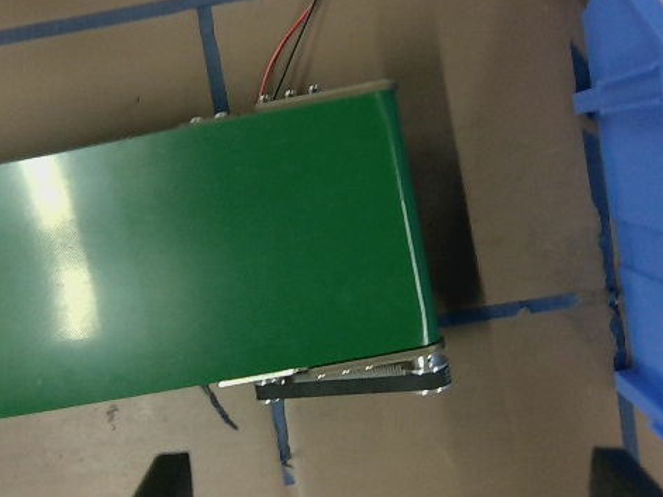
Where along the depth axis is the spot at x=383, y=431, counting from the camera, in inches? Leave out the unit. 18.2
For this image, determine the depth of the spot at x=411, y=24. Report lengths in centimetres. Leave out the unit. 42.4
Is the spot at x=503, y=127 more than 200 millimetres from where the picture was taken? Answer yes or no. yes
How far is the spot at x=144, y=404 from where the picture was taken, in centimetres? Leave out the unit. 46.8
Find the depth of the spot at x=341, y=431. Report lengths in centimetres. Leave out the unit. 46.4
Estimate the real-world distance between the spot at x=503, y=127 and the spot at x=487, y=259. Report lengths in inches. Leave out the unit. 3.5
